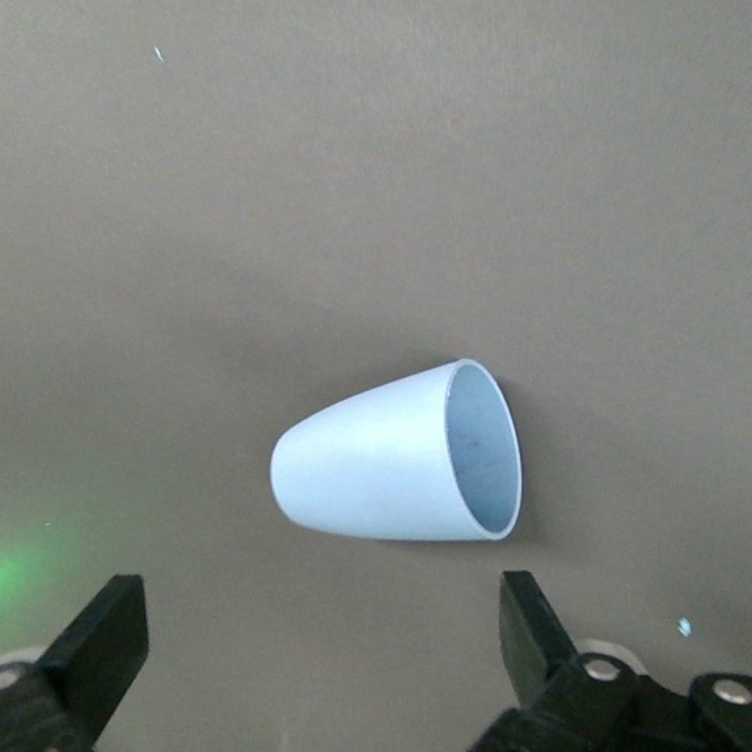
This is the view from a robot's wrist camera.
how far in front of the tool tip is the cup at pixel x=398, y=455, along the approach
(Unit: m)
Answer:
~0.078 meters
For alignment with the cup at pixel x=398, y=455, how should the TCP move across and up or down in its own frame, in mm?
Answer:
Right: 24 millimeters / up: 27 millimeters
